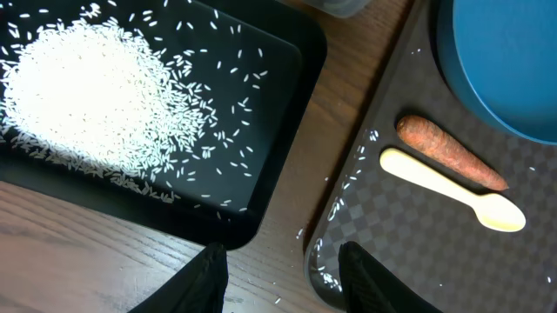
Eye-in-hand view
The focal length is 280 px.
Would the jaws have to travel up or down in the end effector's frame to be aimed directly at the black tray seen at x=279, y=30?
up

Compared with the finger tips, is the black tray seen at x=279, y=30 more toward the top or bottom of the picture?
top

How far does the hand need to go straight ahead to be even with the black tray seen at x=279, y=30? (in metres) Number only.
0.188

